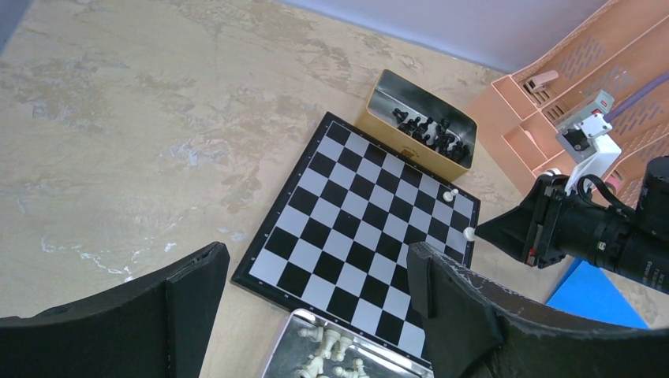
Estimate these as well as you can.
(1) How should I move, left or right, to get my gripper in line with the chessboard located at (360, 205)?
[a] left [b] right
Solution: b
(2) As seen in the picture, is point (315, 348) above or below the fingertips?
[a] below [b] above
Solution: a
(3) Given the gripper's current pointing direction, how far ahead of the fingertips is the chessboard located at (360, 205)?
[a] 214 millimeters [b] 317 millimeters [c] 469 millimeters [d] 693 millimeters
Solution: a
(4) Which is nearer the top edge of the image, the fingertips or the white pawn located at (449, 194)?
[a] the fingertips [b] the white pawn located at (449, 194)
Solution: b
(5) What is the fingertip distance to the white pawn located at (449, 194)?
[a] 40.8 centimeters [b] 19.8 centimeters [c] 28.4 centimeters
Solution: a
